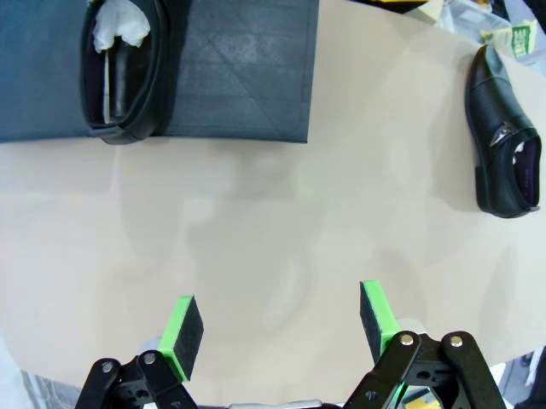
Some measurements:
Q: Tell me: pixel <350, 95> or the stand at <246, 77>, which is nearer the camera?
A: the stand at <246, 77>
Q: What depth would a depth sensor at the camera report for pixel <30, 209>? No need to be exact.
A: about 13 in
Q: Determine whether pixel <26, 125> is positioned at a distance of less than 20 in from the camera. Answer yes or no.
A: yes
Q: Check if pixel <224, 35> is closer to camera than pixel <287, 277>. Answer yes or no.
A: yes
Q: Pixel <208, 190>: more than 20 in from the lens or not? Answer yes or no.
A: no
